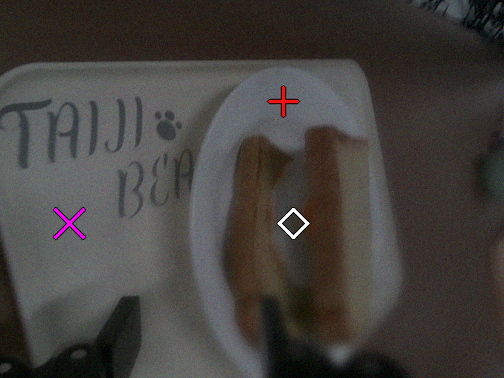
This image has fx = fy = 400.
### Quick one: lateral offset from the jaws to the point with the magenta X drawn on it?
Estimate: 68 millimetres to the left.

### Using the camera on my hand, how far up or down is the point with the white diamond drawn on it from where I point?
Target offset 17 millimetres up.

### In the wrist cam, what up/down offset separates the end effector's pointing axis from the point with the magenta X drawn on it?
Move 31 millimetres up.

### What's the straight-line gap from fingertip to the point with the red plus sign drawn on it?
That's about 190 millimetres.

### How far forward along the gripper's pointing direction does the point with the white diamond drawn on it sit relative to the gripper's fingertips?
Roughly 98 millimetres.

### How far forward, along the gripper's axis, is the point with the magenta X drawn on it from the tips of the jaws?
Estimated 37 millimetres.

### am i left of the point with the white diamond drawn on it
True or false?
True

